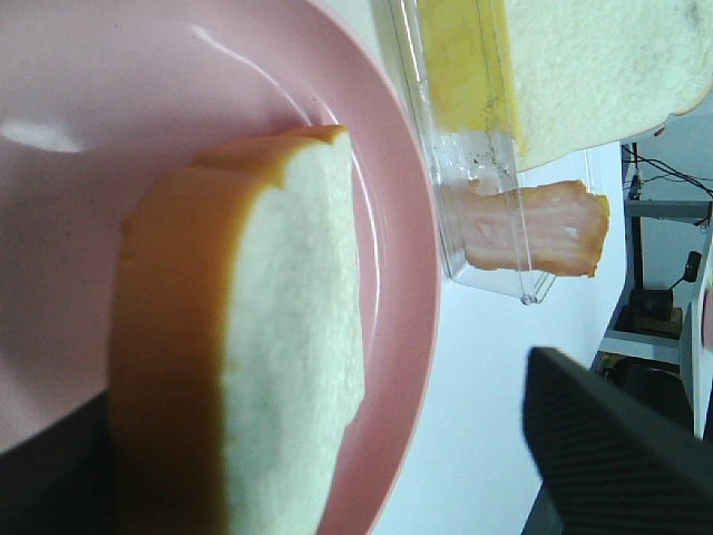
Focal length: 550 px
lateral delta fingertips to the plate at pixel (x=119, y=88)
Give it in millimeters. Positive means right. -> -62
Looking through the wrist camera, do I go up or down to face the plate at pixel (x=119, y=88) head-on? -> up
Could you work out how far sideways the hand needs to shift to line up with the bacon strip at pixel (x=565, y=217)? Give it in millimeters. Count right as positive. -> 98
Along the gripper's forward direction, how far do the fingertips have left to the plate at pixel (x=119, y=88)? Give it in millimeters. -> 54
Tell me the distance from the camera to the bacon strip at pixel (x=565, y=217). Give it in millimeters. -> 251
